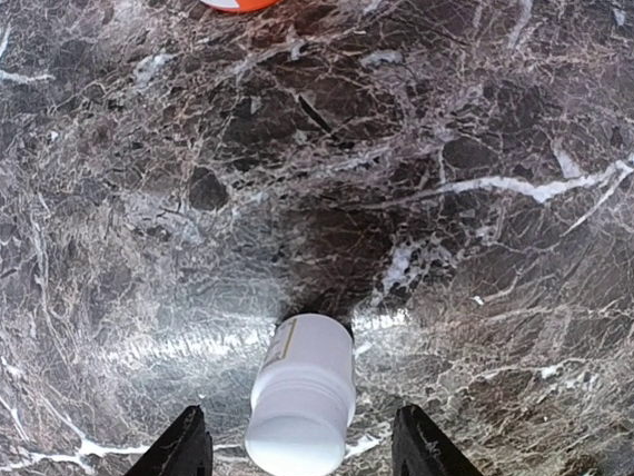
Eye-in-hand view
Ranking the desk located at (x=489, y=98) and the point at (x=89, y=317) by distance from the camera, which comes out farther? point at (x=89, y=317)
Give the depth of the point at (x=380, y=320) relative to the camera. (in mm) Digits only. 147
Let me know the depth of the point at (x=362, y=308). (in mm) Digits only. 146
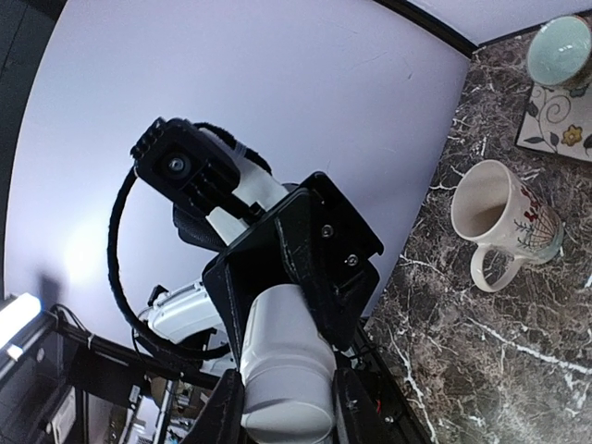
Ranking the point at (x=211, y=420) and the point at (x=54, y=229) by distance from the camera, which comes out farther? point at (x=54, y=229)
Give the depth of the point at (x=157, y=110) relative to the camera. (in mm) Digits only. 582
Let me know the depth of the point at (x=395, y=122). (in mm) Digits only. 644
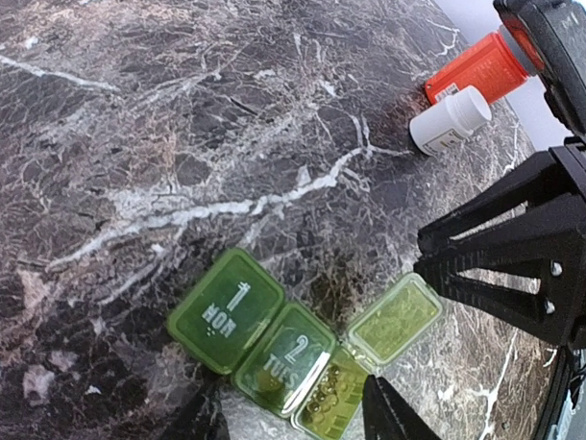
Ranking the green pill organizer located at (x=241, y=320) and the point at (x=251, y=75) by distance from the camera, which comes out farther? point at (x=251, y=75)
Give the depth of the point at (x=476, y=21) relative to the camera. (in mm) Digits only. 443
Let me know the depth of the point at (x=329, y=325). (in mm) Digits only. 153
